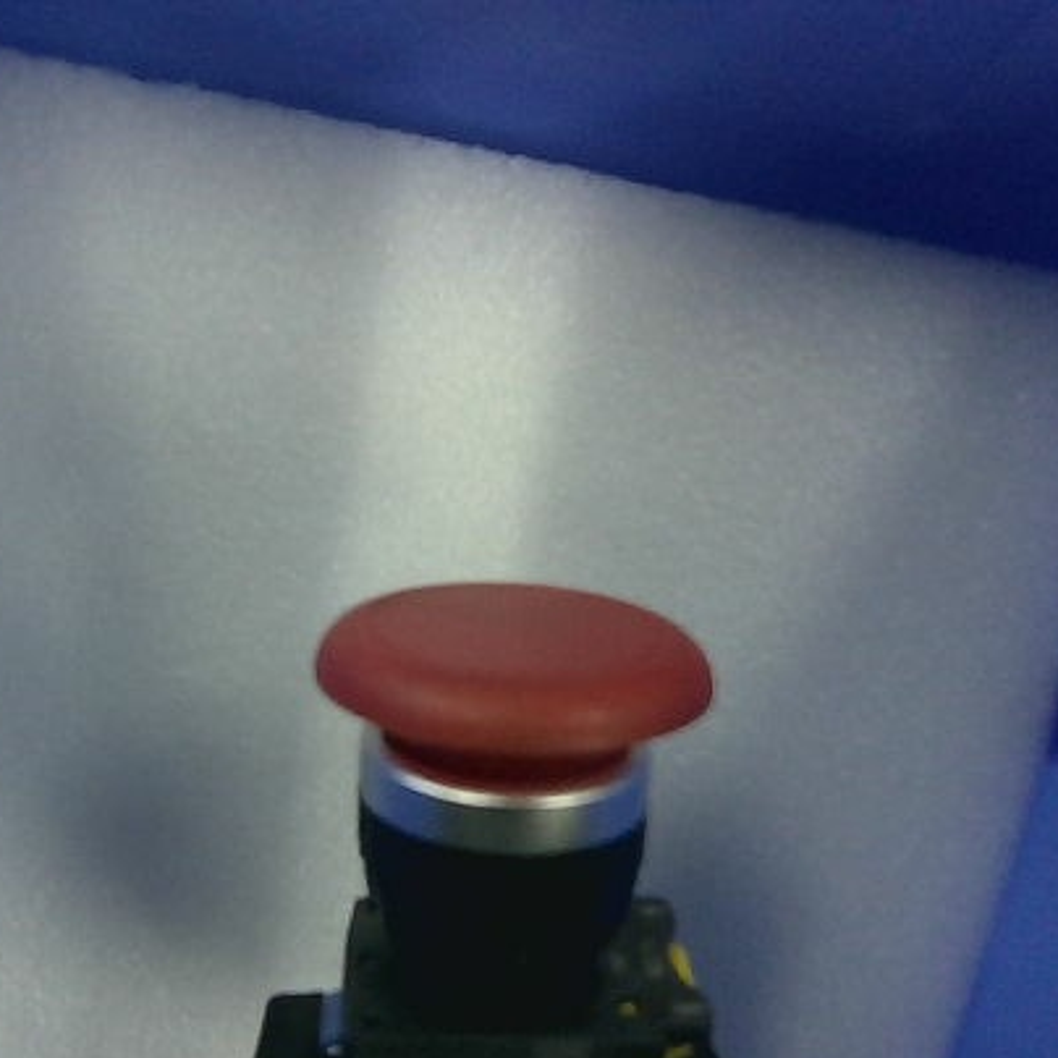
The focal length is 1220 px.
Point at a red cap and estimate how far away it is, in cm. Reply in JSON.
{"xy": [522, 687], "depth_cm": 12.3}
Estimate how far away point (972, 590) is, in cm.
16.7
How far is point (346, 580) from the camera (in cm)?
16.5
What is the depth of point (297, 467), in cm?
16.2
